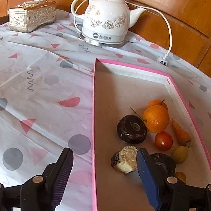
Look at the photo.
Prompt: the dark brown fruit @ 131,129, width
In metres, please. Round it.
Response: Somewhere near 0.04 metres.

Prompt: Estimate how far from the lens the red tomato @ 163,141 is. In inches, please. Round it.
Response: 8 inches from the camera.

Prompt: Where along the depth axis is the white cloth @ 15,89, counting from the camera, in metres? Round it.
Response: I'd estimate 0.23 metres.

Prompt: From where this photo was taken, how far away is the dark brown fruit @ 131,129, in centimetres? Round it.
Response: Maybe 20 centimetres.

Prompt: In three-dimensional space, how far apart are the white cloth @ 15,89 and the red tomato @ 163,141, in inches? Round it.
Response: That's roughly 10 inches.

